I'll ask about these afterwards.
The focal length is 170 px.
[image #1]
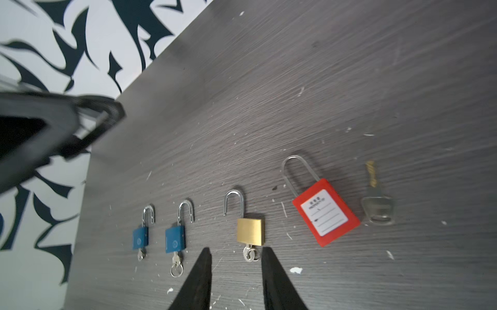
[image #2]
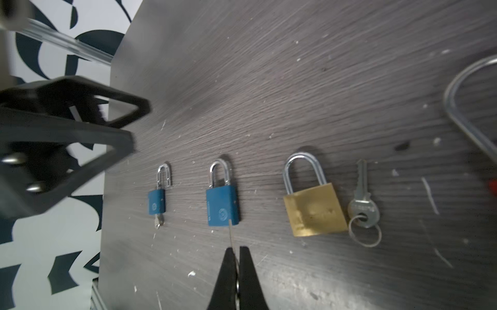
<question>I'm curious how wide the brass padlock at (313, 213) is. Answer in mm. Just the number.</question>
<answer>34</answer>
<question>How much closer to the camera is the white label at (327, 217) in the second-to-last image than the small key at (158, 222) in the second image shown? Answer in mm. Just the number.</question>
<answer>112</answer>
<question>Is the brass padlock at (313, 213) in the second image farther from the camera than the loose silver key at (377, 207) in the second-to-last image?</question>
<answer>Nope.</answer>
